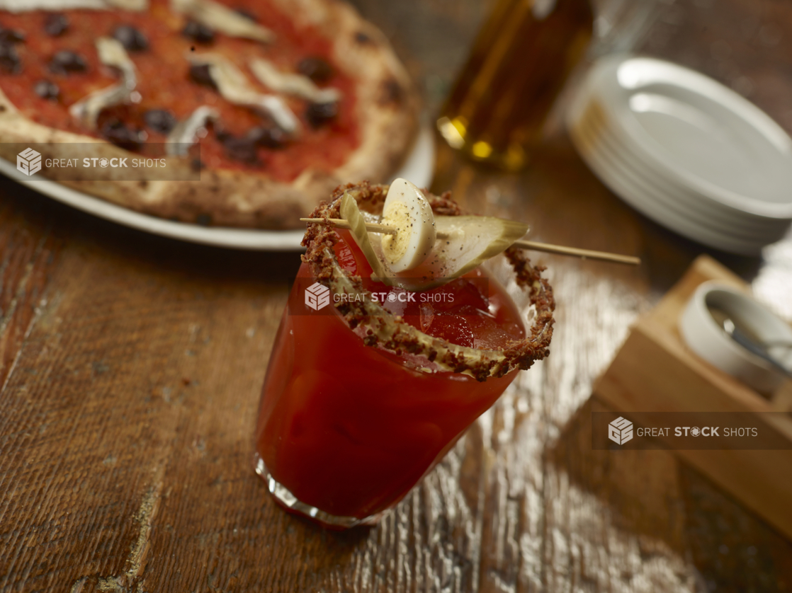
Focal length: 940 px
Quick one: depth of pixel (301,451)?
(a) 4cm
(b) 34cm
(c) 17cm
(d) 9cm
(b)
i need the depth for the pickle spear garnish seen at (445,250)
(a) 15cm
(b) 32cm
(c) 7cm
(b)
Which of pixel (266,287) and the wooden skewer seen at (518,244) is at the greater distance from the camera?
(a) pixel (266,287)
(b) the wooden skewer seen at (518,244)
(a)
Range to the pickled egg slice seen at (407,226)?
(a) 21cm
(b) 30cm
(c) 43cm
(b)
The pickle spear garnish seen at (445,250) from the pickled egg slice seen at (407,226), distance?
2cm
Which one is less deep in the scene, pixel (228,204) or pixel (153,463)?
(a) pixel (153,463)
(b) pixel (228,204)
(a)
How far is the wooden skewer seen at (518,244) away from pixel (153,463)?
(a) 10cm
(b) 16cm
(b)
